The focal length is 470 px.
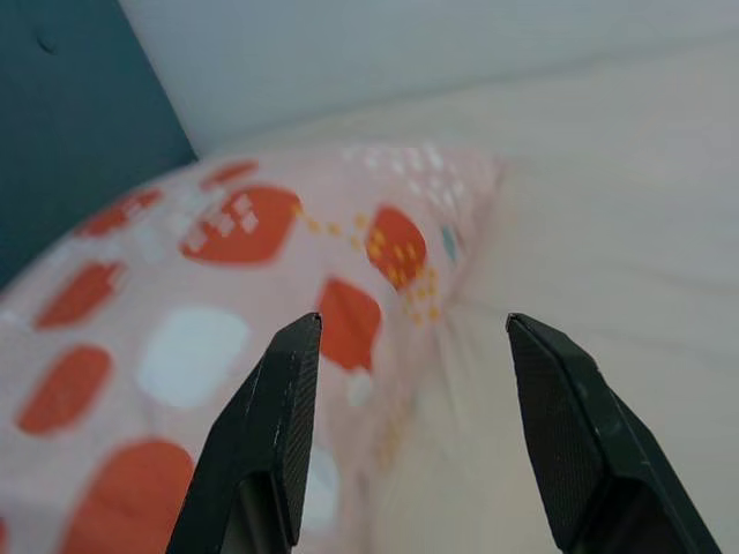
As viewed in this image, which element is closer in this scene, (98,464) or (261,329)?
(98,464)

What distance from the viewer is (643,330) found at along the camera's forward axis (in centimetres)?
35.9

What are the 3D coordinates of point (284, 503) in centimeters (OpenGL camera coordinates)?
(-1.3, -3.5, -7.1)

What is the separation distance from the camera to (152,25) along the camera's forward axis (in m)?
0.774

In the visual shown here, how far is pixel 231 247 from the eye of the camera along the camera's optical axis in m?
0.286

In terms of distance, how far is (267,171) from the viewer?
36.3cm

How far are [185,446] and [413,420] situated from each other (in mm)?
185

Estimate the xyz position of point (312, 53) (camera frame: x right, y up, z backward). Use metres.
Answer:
(-0.101, 0.375, -0.795)

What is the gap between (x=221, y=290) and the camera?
261 mm

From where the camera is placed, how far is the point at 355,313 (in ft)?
0.920

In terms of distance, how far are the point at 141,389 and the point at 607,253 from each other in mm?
396

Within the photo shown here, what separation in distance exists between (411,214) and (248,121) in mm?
605

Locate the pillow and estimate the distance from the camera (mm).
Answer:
(232, 300), 257 mm

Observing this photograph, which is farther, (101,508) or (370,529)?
(370,529)

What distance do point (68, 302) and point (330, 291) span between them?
5.96 inches

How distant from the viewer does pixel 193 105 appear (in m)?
0.840

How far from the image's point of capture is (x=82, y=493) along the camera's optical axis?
189 millimetres
